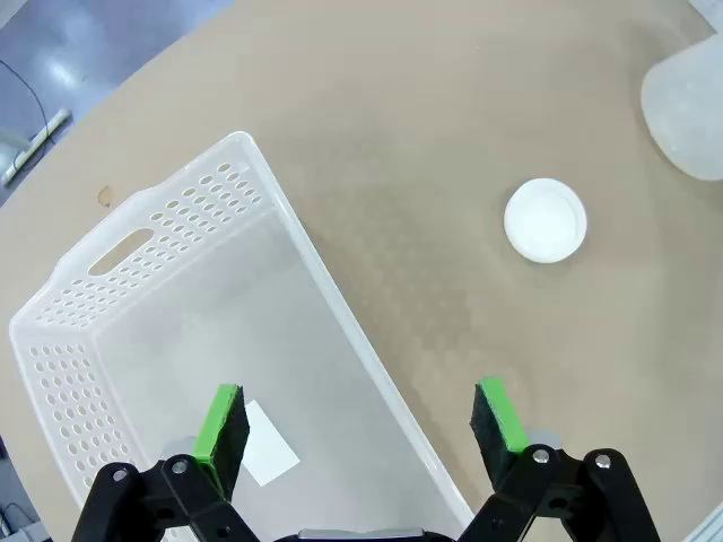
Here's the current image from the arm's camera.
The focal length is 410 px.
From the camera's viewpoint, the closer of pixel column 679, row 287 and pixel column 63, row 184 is pixel column 679, row 287.
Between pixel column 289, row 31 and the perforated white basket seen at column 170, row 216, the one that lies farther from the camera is pixel column 289, row 31.
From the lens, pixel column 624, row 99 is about 25 centimetres away.
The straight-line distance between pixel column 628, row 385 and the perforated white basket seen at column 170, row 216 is 31 centimetres.
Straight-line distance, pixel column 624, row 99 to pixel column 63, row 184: 48 centimetres.
